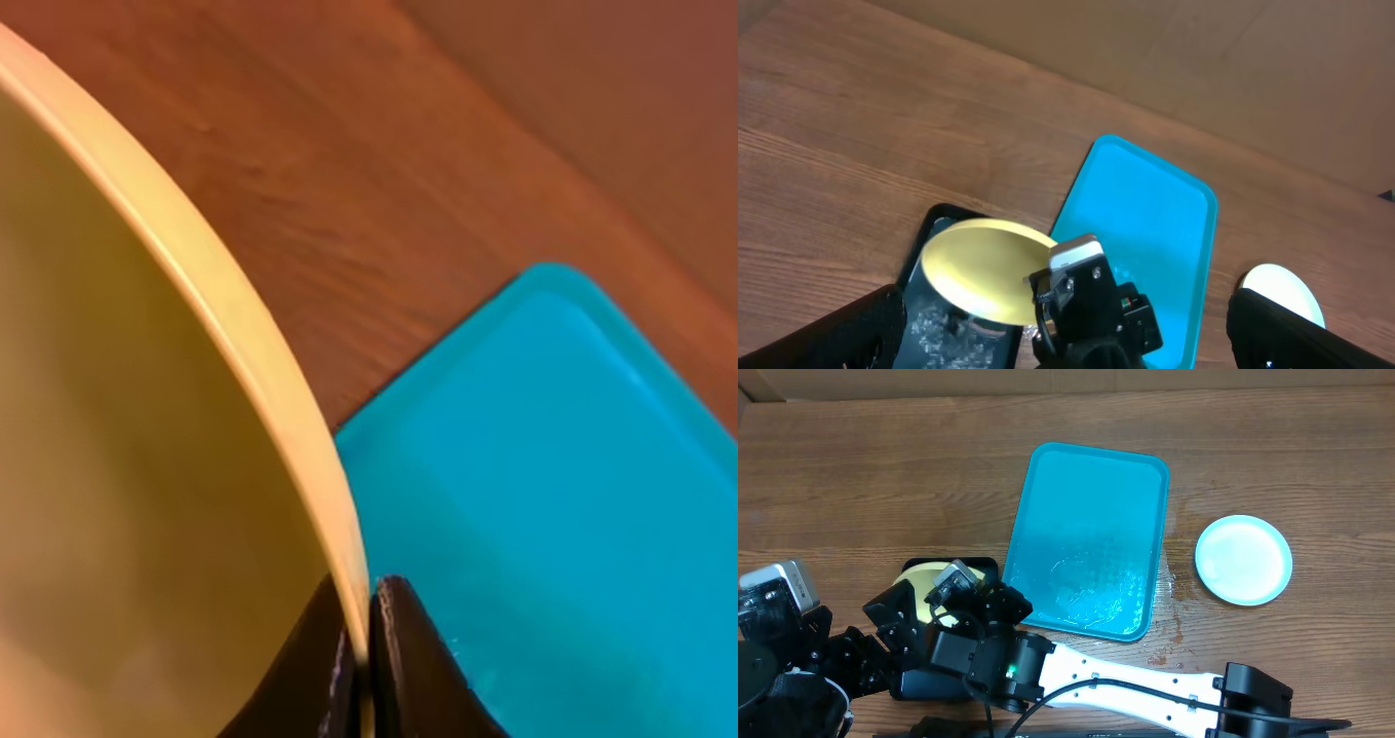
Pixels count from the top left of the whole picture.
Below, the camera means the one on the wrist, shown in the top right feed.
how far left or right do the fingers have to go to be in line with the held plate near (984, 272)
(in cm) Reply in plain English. The side offset from the fingertips to the held plate near (984, 272) works out to 9.7 centimeters to the left.
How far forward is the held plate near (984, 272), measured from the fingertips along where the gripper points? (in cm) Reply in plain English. Moving straight along its axis, the tool tip reaches the level of the held plate near (984, 272) after 23.4 centimeters.
